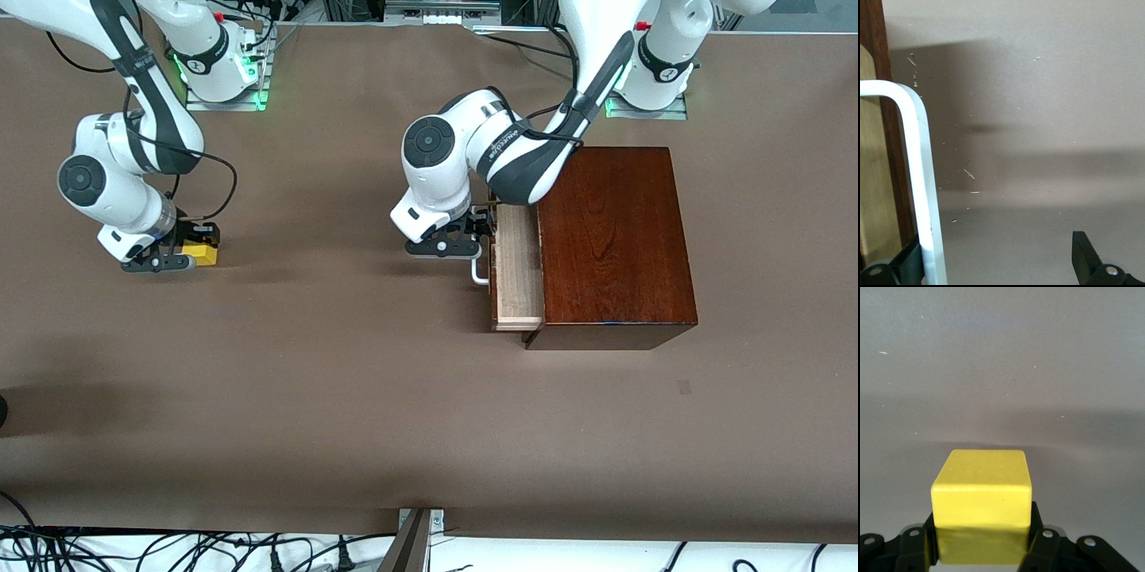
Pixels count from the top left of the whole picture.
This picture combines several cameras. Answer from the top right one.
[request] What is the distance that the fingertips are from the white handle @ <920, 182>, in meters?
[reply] 0.075m
